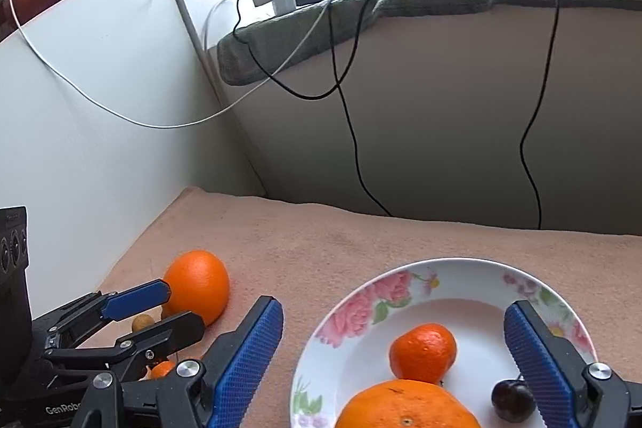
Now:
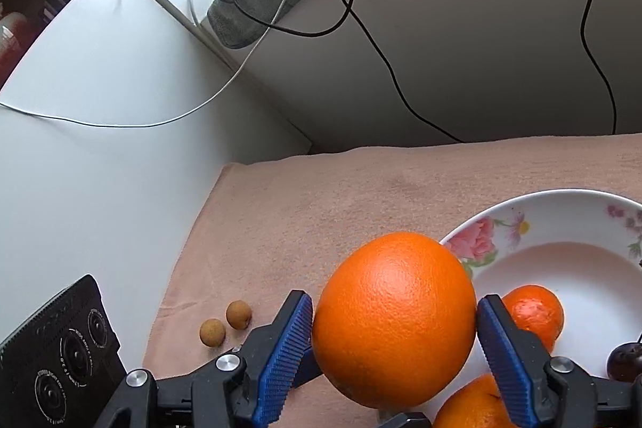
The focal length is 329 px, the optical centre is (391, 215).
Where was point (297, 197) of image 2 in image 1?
[249, 231]
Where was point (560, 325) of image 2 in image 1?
[452, 358]
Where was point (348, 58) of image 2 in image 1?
[322, 126]
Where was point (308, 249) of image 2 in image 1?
[250, 275]
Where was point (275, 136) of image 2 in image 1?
[236, 176]
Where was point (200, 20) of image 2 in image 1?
[208, 47]
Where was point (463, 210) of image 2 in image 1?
[389, 268]
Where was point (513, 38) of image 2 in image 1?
[463, 141]
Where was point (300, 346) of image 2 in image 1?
moved
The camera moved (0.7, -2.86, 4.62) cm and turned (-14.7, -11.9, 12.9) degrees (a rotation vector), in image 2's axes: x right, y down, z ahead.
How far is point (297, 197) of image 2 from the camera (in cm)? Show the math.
Match in image 1: (249, 231)
Lens distortion: too large to triangulate
Depth ~ 32.6 cm
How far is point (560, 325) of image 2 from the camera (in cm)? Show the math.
Match in image 1: (452, 358)
Lens distortion: too large to triangulate
Depth ~ 12.6 cm
